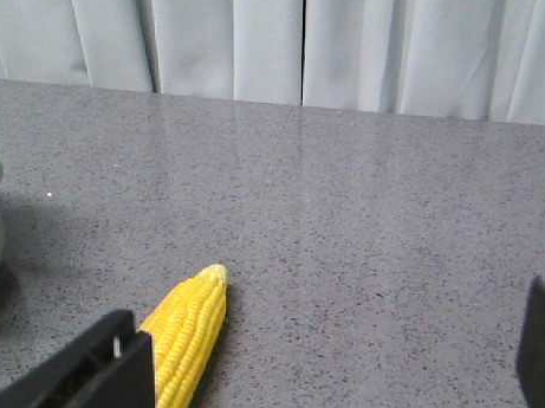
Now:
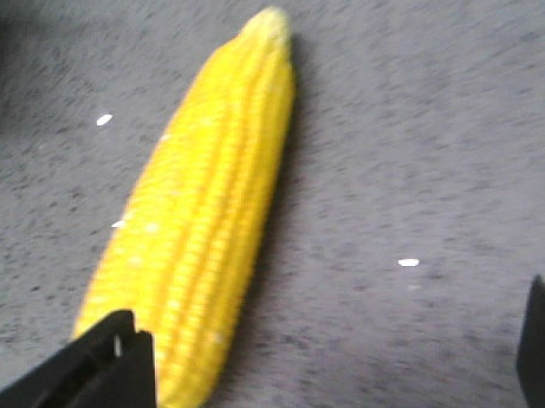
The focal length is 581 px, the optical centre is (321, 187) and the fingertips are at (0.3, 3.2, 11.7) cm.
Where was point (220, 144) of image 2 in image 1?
[177, 331]
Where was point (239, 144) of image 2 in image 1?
[189, 333]
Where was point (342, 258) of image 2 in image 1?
out of view
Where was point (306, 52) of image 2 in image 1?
[236, 295]
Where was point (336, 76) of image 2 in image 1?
[254, 310]
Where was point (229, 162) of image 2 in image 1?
[182, 342]
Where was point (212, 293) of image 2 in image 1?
out of view
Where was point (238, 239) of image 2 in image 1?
[179, 391]
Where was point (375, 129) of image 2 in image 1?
[277, 343]
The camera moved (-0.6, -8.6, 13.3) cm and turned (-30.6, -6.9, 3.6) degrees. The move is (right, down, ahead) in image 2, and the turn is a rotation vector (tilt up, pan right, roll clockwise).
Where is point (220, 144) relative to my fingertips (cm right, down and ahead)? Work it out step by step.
Same point in image 1: (177, 331)
Lens distortion: small
Without the rotation = (177, 331) rotated by (30.6, 6.9, -3.6) degrees = (249, 20)
Disparity in y = 20 - 144 = -124 px
Pixels from centre = 20 - 187 = -167 px
Depth = (focal length × move down - pixels from centre × move ahead) / disparity = (581 × (-8.6) - (-167) × 13.3) / (-124) = (-4996.6 - (-2221.1)) / (-124) = -2775.5 / (-124) = 22.4 cm
Right of the camera = (x - centre x) × depth / focal length = (220 - 321) × 22.4 / 581 = -3.9 cm
Down from the camera = (y - centre y) × depth / focal length = (144 - 187) × 22.4 / 581 = -1.7 cm
From the fingertips = (right, down, depth) - fingertips = (-3.9, -1.7, 22.4) - (0.3, 3.2, 11.7) = (-4.2, -4.9, 10.7) cm
Between the fingers? no
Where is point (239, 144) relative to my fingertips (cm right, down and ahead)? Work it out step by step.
Same point in image 1: (189, 333)
Lens distortion: small
Without the rotation = (189, 333) rotated by (30.6, 6.9, -3.6) degrees = (261, 21)
Disparity in y = 21 - 144 = -123 px
Pixels from centre = 21 - 187 = -166 px
Depth = (focal length × move down - pixels from centre × move ahead) / disparity = (581 × (-8.6) - (-166) × 13.3) / (-123) = (-4996.6 - (-2207.8)) / (-123) = -2788.8 / (-123) = 22.7 cm
Right of the camera = (x - centre x) × depth / focal length = (239 - 321) × 22.7 / 581 = -3.2 cm
Down from the camera = (y - centre y) × depth / focal length = (144 - 187) × 22.7 / 581 = -1.7 cm
From the fingertips = (right, down, depth) - fingertips = (-3.2, -1.7, 22.7) - (0.3, 3.2, 11.7) = (-3.5, -4.9, 11.0) cm
Between the fingers? no
